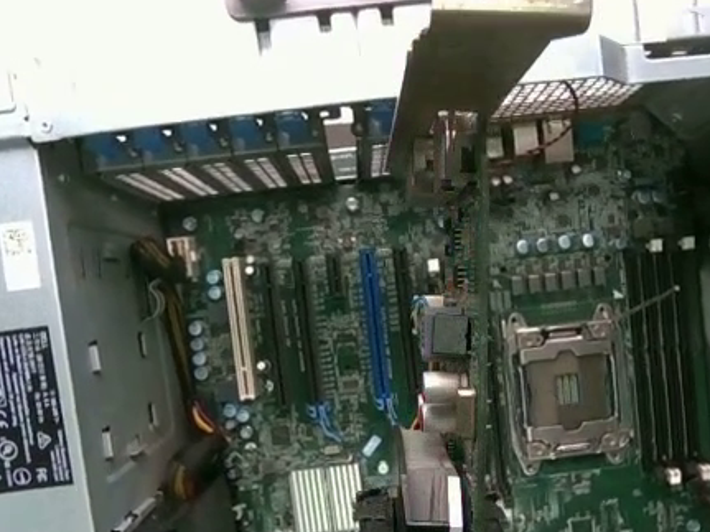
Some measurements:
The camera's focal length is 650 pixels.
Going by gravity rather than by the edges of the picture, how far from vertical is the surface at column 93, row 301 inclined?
1°.
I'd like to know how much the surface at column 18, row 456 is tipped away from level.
4°.
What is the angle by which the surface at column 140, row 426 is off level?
90°.
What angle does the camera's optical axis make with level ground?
84°.
